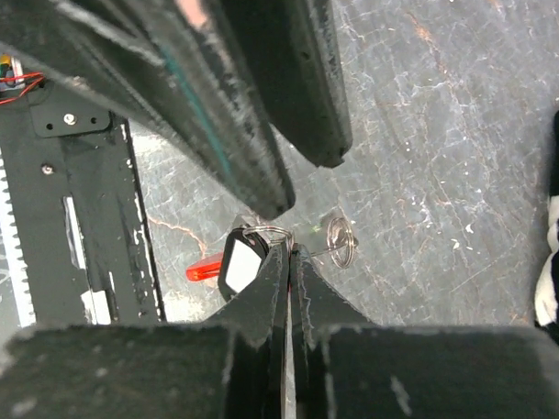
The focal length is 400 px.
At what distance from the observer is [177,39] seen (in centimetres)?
6.2

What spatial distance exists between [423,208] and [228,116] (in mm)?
412

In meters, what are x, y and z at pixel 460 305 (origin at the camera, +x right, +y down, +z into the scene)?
(0.210, 0.112, 0.451)

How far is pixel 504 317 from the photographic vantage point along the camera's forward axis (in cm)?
45.9

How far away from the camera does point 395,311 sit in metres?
0.44

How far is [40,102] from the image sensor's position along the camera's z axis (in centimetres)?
37.7

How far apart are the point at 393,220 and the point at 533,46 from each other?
10.83 inches

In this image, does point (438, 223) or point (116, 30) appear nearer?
point (116, 30)

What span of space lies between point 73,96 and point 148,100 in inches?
13.95

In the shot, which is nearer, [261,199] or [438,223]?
[261,199]

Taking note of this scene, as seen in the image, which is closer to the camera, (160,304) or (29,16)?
(29,16)

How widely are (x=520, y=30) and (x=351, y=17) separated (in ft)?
0.69

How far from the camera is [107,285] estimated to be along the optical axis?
395mm

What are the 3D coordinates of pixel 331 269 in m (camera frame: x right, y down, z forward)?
(0.058, 0.065, 0.432)

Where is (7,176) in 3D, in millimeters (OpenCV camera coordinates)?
(-254, -31, 378)

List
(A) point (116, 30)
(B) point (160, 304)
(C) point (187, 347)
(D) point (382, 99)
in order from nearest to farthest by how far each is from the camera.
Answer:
(C) point (187, 347) → (A) point (116, 30) → (B) point (160, 304) → (D) point (382, 99)

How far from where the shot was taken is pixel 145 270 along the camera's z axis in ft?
1.32

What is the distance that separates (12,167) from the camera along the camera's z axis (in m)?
0.38

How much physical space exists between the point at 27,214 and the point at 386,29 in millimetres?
415

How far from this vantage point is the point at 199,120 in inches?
2.98

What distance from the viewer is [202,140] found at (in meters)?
0.08

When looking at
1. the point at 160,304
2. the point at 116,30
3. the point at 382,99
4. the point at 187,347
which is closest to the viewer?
the point at 187,347

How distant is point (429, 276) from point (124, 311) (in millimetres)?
328
